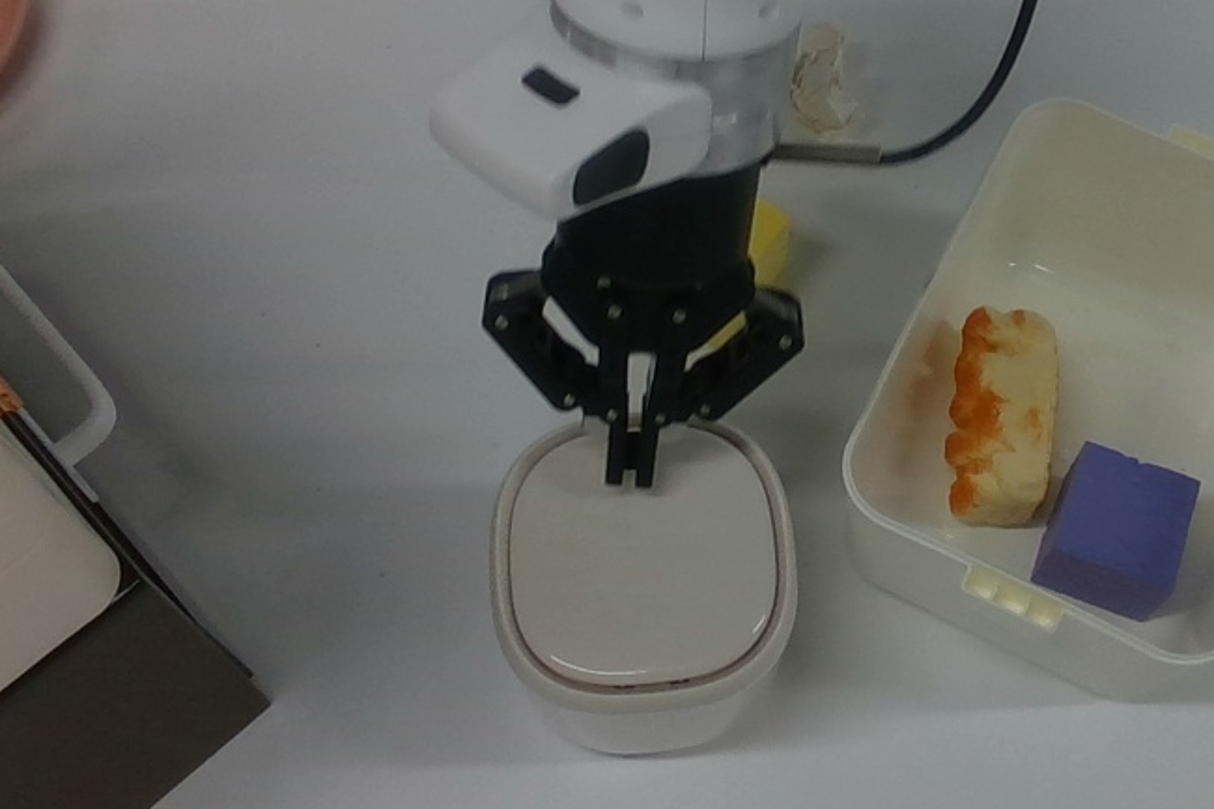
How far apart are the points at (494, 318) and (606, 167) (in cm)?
13.1
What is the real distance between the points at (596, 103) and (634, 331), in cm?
13.8
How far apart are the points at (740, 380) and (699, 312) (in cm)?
3.9
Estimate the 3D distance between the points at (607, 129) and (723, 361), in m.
0.178
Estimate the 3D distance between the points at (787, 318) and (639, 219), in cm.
9.6
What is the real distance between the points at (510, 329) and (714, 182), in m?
0.114
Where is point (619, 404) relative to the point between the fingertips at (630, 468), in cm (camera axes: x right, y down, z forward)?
-0.2, -3.0, -4.0
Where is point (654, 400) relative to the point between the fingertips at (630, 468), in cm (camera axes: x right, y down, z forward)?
1.3, -3.1, -4.1
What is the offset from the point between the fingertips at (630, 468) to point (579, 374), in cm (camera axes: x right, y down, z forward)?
-1.8, -4.2, -3.7
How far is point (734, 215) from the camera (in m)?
0.609
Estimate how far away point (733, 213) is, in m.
0.609
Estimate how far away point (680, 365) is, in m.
0.664
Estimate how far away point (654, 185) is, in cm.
59.1
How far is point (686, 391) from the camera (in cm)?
68.8
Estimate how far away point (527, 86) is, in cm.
55.4
